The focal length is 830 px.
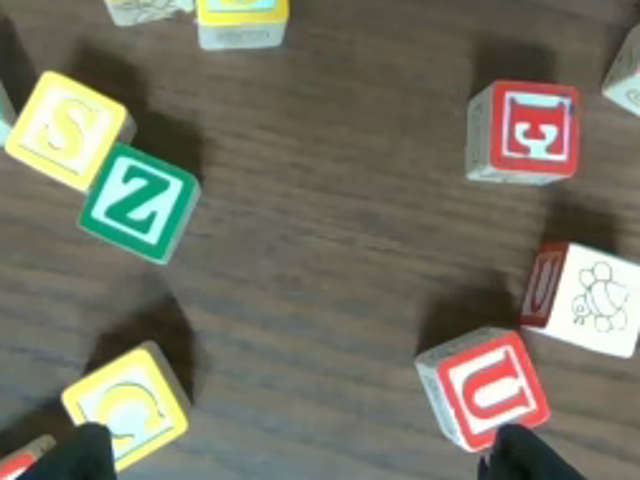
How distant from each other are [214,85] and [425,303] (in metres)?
0.109

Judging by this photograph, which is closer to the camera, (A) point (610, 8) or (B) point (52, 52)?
(B) point (52, 52)

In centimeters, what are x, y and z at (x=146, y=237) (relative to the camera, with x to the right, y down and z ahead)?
(-5.5, -0.1, 25.9)

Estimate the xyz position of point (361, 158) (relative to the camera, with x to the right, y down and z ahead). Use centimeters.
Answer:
(1.5, -3.0, 29.9)

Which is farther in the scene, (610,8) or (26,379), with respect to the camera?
(610,8)

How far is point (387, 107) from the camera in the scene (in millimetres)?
301

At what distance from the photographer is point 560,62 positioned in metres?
0.308

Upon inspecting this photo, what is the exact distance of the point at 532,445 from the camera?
0.286 ft

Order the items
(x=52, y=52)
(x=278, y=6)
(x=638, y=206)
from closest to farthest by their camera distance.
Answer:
(x=278, y=6)
(x=52, y=52)
(x=638, y=206)

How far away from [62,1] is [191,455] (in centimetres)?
16.7

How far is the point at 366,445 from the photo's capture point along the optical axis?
0.963ft

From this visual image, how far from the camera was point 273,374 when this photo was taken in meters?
0.291

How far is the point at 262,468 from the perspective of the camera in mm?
289

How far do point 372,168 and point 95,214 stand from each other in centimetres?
10.0

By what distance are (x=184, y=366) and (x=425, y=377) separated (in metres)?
0.083

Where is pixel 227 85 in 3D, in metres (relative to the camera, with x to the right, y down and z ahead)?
(-0.034, -0.056, 0.295)

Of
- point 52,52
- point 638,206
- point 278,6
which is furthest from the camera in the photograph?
point 638,206

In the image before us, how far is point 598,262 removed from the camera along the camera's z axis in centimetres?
27.4

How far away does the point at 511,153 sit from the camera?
0.896 feet

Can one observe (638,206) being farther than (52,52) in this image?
Yes

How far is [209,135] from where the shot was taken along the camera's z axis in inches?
11.54

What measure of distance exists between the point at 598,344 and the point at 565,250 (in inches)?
1.25

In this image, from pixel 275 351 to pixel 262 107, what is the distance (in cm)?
8.7
